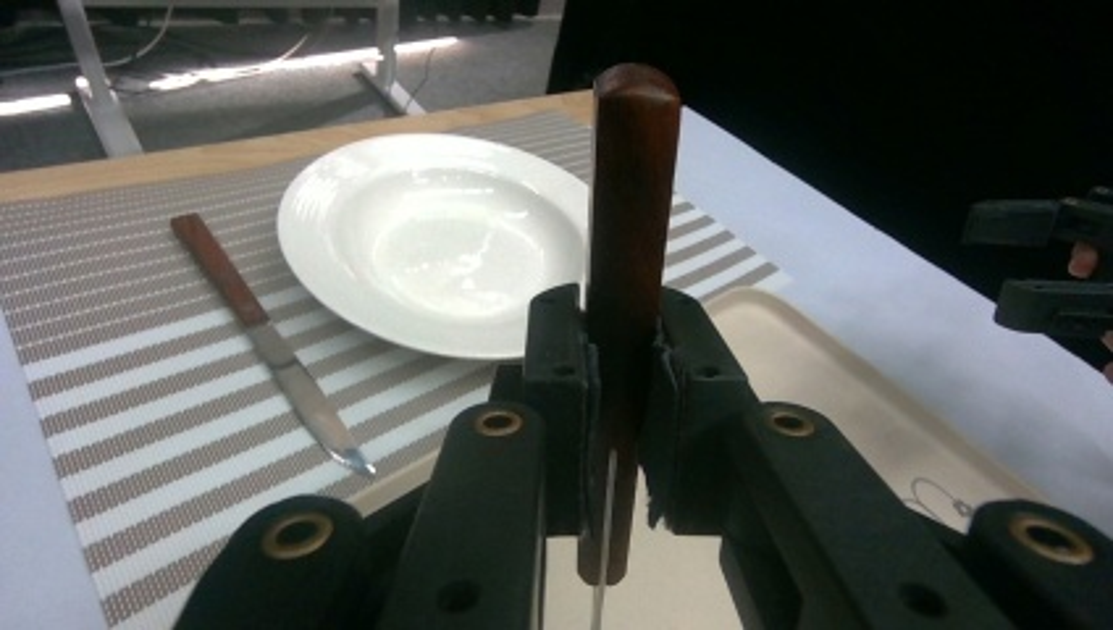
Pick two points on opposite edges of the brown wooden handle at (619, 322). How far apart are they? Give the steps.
Physical span ~ 1.1 cm
Edge pixels: (585, 321), (656, 324)
Span in the image = sqrt((656 - 585)**2 + (324 - 321)**2) = 71 px
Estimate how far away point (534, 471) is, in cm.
6.3
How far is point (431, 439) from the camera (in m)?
0.279
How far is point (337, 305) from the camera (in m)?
0.279
